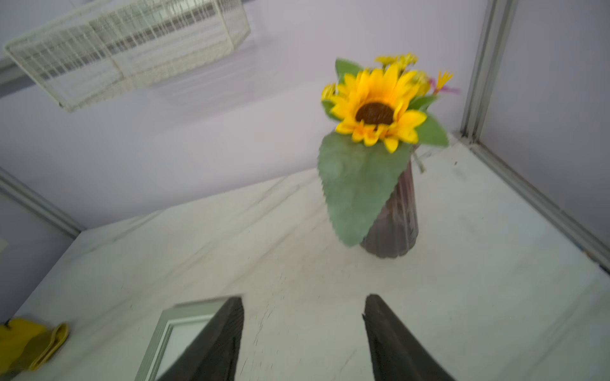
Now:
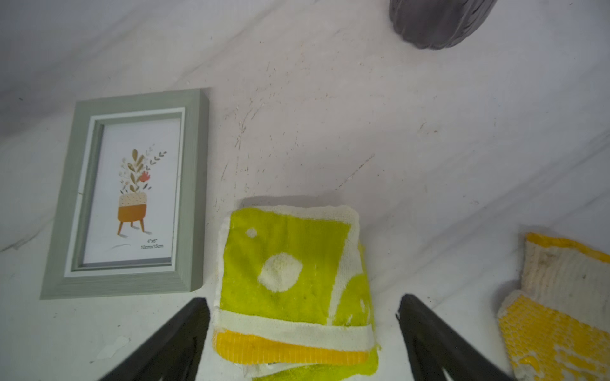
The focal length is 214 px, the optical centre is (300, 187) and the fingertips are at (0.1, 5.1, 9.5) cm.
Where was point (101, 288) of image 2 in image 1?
out of view
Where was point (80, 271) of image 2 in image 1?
out of view
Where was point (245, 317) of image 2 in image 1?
out of view
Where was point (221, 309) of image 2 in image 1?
out of view
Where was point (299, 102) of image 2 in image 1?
[300, 303]
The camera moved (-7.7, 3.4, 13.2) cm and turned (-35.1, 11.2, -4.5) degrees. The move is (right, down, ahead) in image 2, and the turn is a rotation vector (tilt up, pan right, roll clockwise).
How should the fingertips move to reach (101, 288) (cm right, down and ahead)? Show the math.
Same point in image 1: out of view, so can't triangulate
Estimated depth ~ 20.5 cm
Right of the camera ~ -19.1 cm
Down from the camera ~ 9.1 cm
Offset = (right, down, depth) - fingertips = (-19.1, 9.1, 20.5) - (0.1, 5.1, 9.5) = (-19.2, 4.0, 11.0) cm
Between the fingers? no
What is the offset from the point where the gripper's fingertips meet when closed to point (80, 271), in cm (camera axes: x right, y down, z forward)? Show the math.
Same point in image 1: out of view, so can't triangulate
Estimated depth ~ 21.2 cm
Right of the camera ~ -21.9 cm
Down from the camera ~ 7.8 cm
Offset = (right, down, depth) - fingertips = (-21.9, 7.8, 21.2) - (0.1, 5.1, 9.5) = (-22.0, 2.7, 11.7) cm
Between the fingers? no
